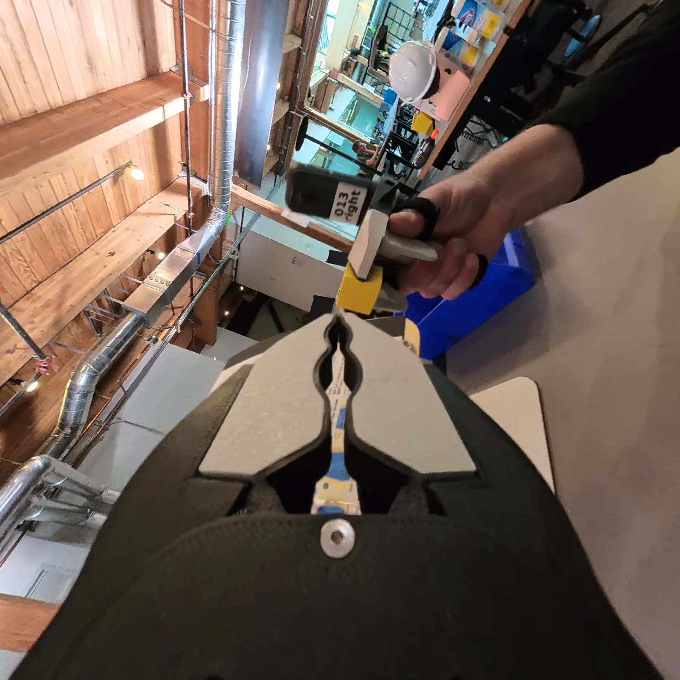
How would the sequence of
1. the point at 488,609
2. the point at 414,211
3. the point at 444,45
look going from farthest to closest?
the point at 444,45 → the point at 414,211 → the point at 488,609

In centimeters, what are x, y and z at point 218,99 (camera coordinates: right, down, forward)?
(-135.6, -268.2, 318.0)

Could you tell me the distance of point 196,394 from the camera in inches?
177.28

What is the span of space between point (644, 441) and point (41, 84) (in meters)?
3.667

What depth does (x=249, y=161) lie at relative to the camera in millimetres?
4365

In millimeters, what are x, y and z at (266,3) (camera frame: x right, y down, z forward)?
(-783, -3588, 3041)

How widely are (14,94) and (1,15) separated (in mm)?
408

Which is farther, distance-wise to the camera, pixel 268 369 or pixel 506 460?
pixel 268 369

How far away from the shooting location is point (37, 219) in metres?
2.404

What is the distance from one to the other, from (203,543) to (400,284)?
231mm

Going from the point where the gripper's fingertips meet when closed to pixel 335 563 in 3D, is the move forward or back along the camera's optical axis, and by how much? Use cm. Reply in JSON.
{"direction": "back", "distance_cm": 9.7}

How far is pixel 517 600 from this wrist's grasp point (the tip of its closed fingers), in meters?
0.115

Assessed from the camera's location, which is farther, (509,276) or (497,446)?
(509,276)

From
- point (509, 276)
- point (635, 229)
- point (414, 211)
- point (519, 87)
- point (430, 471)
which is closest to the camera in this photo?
point (430, 471)

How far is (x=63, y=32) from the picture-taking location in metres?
2.107

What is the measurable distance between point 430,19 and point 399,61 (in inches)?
164.58

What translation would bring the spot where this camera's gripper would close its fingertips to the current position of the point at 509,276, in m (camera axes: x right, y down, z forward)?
(0.257, -0.085, 0.289)

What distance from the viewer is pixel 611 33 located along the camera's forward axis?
1.647 metres

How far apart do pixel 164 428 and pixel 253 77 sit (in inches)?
188.82

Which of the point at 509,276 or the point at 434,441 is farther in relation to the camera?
the point at 509,276

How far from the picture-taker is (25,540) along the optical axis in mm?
2671

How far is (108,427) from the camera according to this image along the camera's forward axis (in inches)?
150.12

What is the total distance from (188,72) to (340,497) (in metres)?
4.773

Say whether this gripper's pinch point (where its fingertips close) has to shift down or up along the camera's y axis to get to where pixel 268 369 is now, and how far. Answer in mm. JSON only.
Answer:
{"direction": "down", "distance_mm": 20}

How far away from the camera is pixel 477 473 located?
63mm

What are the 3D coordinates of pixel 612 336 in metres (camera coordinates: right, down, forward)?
(0.297, -0.003, 0.311)

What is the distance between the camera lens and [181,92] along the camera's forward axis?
10.156 ft
